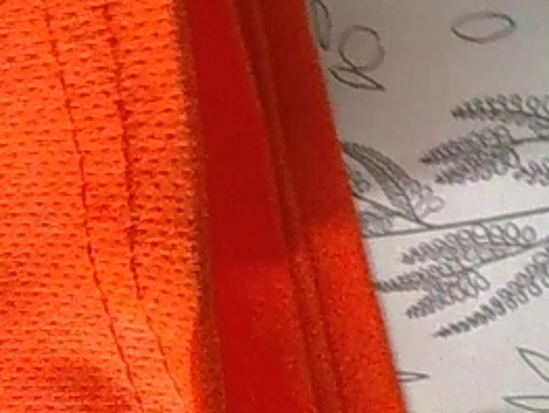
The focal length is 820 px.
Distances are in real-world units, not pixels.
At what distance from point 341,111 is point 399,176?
1.3 centimetres

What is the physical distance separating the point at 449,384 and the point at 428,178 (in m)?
0.036

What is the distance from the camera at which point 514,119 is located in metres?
0.117

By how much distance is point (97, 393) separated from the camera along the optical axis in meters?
0.114

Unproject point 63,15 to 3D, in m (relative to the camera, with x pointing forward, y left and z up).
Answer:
(0.094, 0.025, 0.023)

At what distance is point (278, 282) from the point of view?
0.376 ft

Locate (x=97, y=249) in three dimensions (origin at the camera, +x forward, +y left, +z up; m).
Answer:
(0.105, 0.023, -0.006)

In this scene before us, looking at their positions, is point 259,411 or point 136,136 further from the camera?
point 259,411

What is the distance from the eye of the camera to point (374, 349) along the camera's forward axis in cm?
12.7

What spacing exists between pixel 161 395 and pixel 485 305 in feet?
0.169

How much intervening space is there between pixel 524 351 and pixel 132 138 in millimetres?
73

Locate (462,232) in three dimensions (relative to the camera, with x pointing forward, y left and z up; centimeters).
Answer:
(12.4, -2.8, -0.4)

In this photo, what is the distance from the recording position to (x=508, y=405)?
13.6 cm

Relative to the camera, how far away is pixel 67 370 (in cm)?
11.2

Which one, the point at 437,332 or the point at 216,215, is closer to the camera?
the point at 216,215

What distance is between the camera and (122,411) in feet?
0.377

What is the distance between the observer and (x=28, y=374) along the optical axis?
112 millimetres

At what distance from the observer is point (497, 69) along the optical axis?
11.4 centimetres

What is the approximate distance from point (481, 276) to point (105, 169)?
0.061 meters

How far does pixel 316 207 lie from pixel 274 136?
0.013 metres
